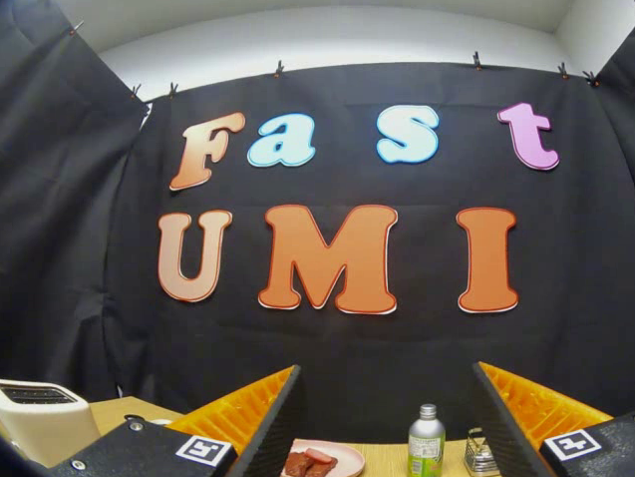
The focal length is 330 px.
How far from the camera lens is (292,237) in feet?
3.072

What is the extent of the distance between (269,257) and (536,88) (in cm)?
130.4

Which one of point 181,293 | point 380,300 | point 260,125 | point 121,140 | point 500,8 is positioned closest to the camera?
point 380,300

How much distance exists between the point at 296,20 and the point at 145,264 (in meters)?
2.111

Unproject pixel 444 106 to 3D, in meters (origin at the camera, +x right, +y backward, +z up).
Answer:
(0.437, -1.034, 0.557)

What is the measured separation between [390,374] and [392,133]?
846 millimetres

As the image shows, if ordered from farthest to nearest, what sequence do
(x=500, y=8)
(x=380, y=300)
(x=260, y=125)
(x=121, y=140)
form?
(x=500, y=8)
(x=121, y=140)
(x=260, y=125)
(x=380, y=300)

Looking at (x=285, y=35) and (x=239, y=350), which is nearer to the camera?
(x=239, y=350)

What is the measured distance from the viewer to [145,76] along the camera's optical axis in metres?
1.853

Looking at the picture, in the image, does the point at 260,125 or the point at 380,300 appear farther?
the point at 260,125

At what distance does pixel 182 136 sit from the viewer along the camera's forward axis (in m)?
1.287

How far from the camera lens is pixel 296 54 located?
168.9 centimetres

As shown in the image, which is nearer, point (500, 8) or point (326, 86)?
point (326, 86)

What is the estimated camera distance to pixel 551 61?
59.25 inches

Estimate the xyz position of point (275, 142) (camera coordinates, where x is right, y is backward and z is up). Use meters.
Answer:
(-0.159, -1.106, 0.383)

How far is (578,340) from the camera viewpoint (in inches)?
25.39

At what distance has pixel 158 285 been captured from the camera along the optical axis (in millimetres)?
1047

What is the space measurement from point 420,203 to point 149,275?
96.6cm

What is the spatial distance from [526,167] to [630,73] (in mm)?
883

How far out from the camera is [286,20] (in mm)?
1906

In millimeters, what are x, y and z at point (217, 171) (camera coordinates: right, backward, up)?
(-372, -1136, 274)

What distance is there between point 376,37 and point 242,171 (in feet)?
4.788

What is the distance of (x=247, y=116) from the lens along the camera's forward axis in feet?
3.992
